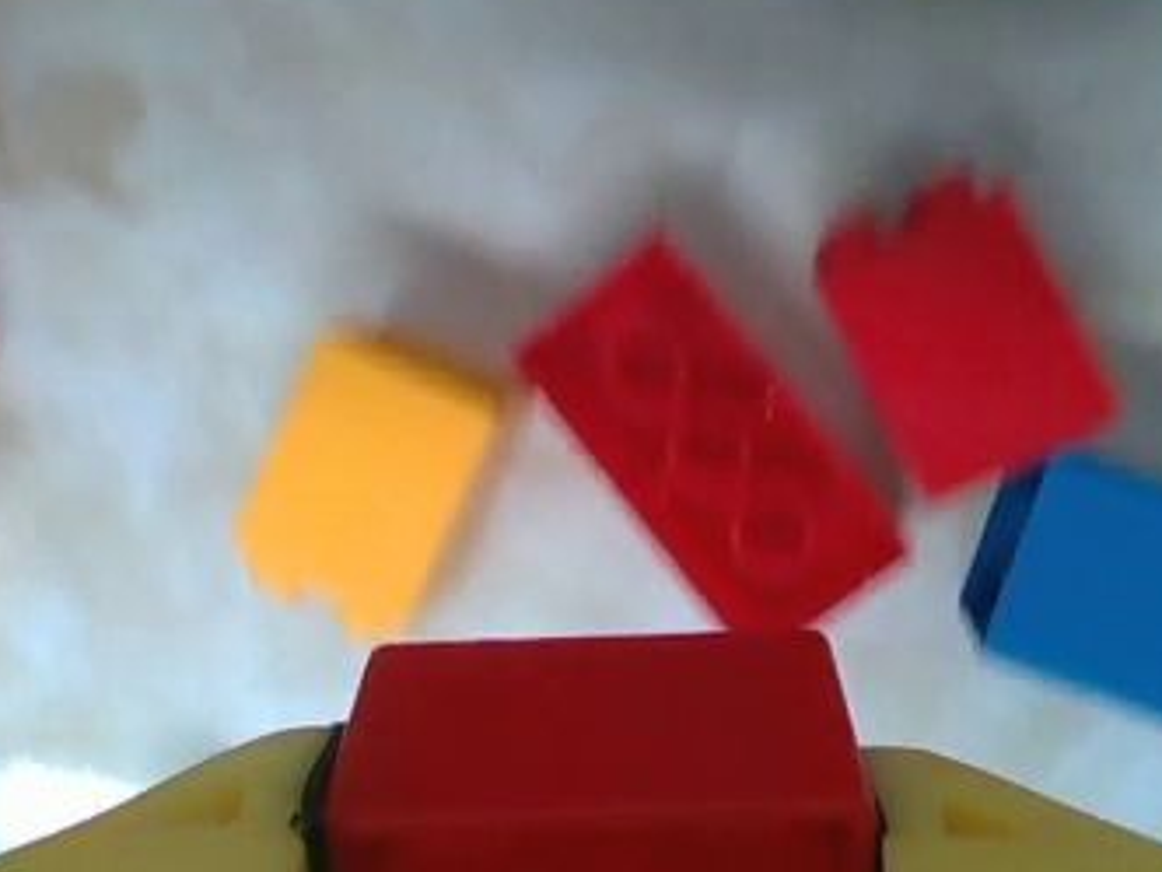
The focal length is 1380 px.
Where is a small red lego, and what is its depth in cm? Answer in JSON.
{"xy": [981, 365], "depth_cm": 19.9}
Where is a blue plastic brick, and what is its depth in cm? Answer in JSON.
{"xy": [1121, 583], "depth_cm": 19.7}
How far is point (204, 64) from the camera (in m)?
0.250
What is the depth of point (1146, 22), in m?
0.226
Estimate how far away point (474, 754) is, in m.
0.080
